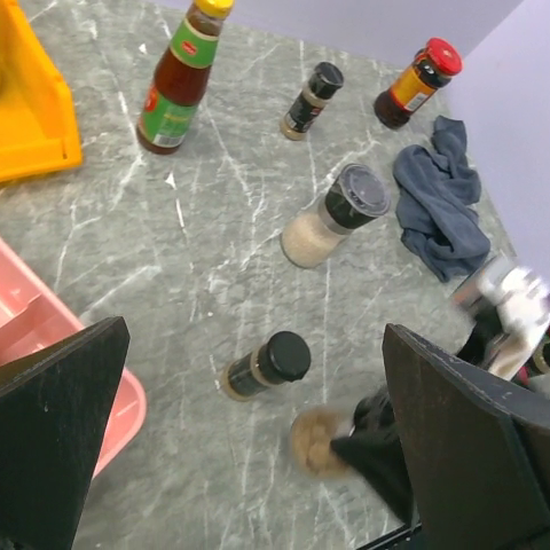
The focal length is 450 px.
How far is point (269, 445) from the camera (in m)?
0.435
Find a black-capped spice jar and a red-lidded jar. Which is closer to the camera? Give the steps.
Black-capped spice jar: pixel (325, 80), depth ≈ 54.0 cm
Red-lidded jar: pixel (438, 62), depth ≈ 64.4 cm
Compare the depths: 54.0 < 64.4
Closer: black-capped spice jar
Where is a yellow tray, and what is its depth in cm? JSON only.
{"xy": [38, 146], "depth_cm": 39.8}
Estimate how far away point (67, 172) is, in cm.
44.9
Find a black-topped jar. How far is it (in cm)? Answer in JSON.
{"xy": [356, 199], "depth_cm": 43.7}
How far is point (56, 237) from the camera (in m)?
0.419
